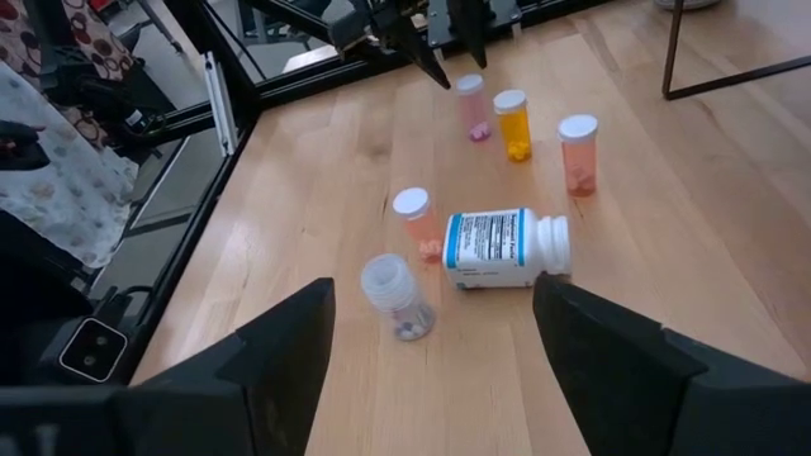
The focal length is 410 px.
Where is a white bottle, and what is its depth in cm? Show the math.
Pixel: (504, 246)
Edges: (443, 252), (568, 244)
Span in the image = sqrt((568 - 443)^2 + (252 - 244)^2) = 125 px
Real span ≈ 8.1 cm
Distance = focal length * real span / span in the image = 410 * 8.1 / 125 = 26.6 cm
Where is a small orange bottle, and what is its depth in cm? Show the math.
Pixel: (578, 126)
Edges: (563, 155), (594, 155)
Span in the image = 594 - 563 = 31 px
Real span ≈ 2.2 cm
Distance = focal length * real span / span in the image = 410 * 2.2 / 31 = 29.1 cm
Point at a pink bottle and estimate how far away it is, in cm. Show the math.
Pixel: (474, 105)
Edges: (467, 74), (480, 139)
Span in the image = sqrt((480 - 467)^2 + (139 - 74)^2) = 66 px
Real span ≈ 6.4 cm
Distance = focal length * real span / span in the image = 410 * 6.4 / 66 = 39.8 cm
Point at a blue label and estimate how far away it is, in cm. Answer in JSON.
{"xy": [458, 217], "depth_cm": 30.3}
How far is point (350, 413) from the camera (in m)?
0.27
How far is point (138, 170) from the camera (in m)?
2.94
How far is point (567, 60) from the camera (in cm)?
46.9
